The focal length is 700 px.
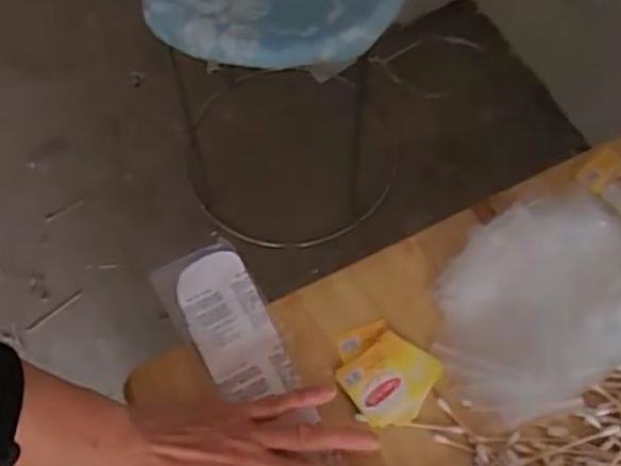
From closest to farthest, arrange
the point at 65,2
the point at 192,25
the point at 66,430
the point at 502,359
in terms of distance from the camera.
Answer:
the point at 66,430, the point at 502,359, the point at 192,25, the point at 65,2

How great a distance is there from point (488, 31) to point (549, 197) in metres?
0.73

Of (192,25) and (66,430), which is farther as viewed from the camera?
(192,25)

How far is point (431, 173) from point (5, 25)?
0.80 metres

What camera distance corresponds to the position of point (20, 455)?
0.35 m

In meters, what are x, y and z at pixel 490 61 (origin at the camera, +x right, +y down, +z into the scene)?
(0.293, -0.279, 1.144)

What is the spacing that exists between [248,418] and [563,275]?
227 mm

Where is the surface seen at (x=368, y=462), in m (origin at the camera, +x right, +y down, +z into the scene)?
(0.037, 0.146, 0.446)

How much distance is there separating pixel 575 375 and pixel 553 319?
37 mm

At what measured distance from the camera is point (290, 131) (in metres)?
1.10

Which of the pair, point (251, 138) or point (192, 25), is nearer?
point (192, 25)

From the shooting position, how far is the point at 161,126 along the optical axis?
1141 mm

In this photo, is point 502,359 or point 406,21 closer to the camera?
point 502,359

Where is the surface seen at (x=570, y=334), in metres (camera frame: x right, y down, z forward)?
(0.167, 0.065, 0.453)

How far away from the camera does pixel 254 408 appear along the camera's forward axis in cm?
44.1

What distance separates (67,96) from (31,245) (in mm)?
277

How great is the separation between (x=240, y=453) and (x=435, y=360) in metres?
0.15

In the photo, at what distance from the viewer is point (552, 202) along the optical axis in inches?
19.69

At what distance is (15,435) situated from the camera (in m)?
0.35

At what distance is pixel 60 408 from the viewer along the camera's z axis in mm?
371

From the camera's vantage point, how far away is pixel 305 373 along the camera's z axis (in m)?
0.48

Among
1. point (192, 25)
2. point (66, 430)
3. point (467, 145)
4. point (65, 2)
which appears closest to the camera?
point (66, 430)

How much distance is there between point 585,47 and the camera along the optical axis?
1087 mm
